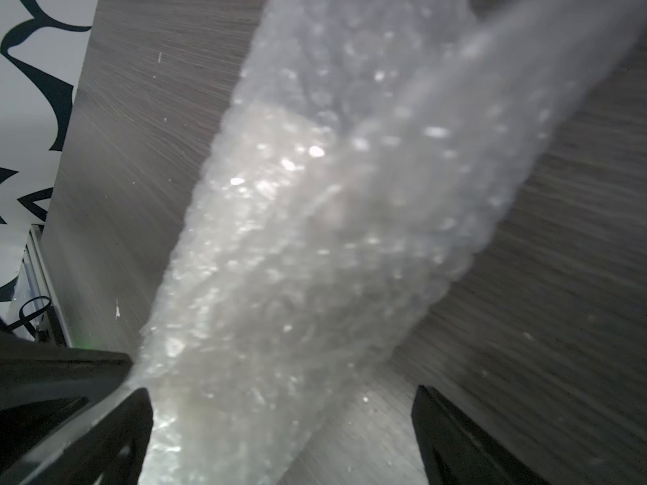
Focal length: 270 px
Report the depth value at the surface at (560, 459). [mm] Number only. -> 97
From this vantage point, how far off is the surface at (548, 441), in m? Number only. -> 0.099
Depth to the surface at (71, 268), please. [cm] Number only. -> 33.7
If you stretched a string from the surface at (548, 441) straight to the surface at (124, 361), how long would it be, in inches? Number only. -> 6.3
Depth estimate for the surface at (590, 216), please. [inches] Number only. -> 3.9
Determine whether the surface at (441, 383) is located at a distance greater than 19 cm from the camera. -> No
